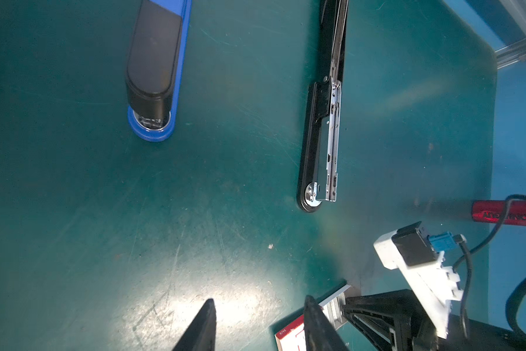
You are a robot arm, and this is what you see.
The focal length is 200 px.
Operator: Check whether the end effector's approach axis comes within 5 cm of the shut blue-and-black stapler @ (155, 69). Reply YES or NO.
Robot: NO
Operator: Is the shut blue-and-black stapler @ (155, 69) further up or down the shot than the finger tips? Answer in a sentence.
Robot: The shut blue-and-black stapler @ (155, 69) is further up in the shot.
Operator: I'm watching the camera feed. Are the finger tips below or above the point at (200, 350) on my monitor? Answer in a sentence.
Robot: In the photo, the finger tips are above the point at (200, 350).
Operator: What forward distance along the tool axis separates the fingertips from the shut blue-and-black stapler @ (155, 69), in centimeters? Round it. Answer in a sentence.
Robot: Projected onto the approach axis, the distance from the fingertips to the shut blue-and-black stapler @ (155, 69) comes to 8 cm.
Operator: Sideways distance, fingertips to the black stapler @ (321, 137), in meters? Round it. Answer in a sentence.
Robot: Measured left/right from the fingertips, the black stapler @ (321, 137) sits 0.08 m right.
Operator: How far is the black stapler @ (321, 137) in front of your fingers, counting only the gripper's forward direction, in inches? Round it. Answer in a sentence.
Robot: Moving straight along its axis, the tool tip reaches the level of the black stapler @ (321, 137) after 7 in.
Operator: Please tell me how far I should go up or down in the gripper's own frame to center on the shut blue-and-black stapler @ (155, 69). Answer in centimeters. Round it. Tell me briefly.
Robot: You'd move 9 cm up.
